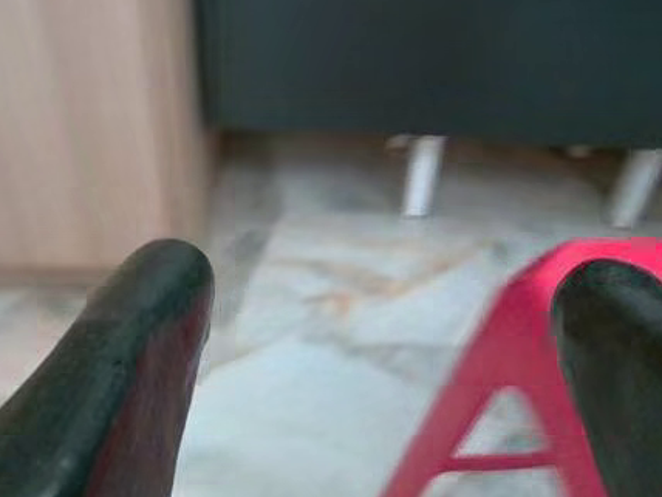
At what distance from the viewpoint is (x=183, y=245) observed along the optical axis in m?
0.100

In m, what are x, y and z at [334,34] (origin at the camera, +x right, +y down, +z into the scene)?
(0.004, -0.284, 0.834)

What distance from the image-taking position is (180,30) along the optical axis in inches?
28.83

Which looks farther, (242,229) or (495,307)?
(242,229)

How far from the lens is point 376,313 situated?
950 millimetres

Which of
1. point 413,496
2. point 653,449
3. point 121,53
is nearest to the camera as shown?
point 653,449

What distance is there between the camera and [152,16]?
0.629 metres

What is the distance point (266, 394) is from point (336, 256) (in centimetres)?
30.4

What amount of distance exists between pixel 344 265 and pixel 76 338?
37.84 inches

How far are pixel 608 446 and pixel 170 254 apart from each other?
6.9 cm

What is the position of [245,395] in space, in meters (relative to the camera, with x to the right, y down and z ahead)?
(-0.113, 0.193, 0.814)

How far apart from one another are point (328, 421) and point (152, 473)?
743 millimetres

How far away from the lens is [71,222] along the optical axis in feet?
2.592

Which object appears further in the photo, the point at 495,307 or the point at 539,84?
the point at 539,84

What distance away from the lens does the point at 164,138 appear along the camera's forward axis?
722 mm

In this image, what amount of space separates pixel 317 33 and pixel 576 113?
399 mm

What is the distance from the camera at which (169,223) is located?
0.801m

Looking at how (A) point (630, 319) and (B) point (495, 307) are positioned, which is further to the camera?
(B) point (495, 307)

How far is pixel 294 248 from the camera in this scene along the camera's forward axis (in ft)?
3.461

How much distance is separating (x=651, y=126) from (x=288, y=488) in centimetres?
74.3

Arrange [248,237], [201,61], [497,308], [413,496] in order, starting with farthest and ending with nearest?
[248,237] → [201,61] → [413,496] → [497,308]

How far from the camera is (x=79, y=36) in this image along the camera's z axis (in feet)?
2.085

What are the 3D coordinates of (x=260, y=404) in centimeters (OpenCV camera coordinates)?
(-9.2, 20.3, 80.5)
